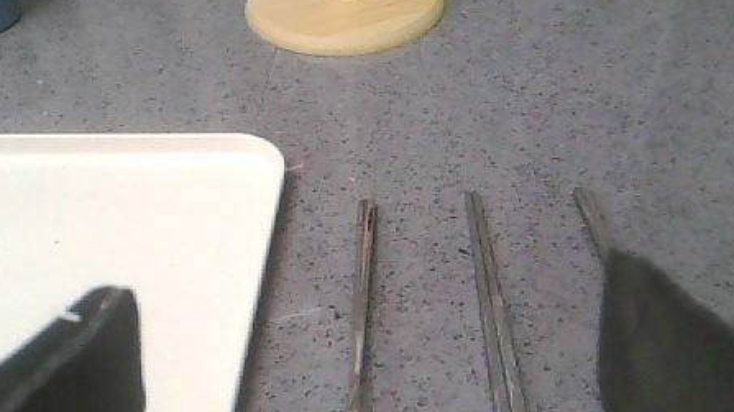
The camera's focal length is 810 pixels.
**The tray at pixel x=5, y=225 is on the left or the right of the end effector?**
Left.

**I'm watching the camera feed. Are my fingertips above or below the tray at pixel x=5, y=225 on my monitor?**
Below.

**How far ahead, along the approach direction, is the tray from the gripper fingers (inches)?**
10.9 inches.

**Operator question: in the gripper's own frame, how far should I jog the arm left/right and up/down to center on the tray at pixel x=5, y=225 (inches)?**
7.4 inches to the left, 5.1 inches down.

